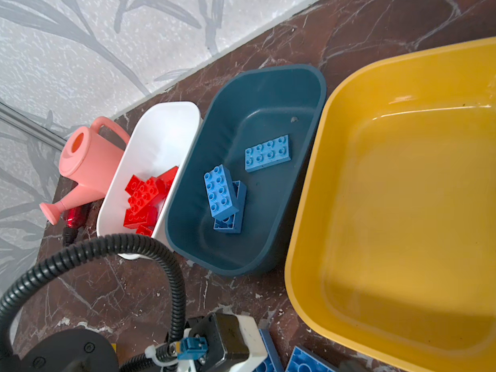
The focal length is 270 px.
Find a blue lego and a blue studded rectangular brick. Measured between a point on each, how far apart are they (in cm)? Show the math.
Blue lego: at (269, 153), depth ≈ 36.4 cm
Blue studded rectangular brick: at (229, 225), depth ≈ 36.0 cm
Gap in the image plane ≈ 10.5 cm
Depth gap = 36.4 - 36.0 = 0.4 cm
Straight-line distance = √(gap in the image plane² + depth gap²) = √(10.5² + 0.4²) = 10.5 cm
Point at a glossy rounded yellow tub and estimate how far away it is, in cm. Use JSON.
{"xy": [429, 259], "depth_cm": 24.0}
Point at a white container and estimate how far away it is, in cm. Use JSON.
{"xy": [165, 132], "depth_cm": 51.4}
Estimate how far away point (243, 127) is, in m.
0.418
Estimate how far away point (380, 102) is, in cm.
28.5
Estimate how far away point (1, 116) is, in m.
0.751
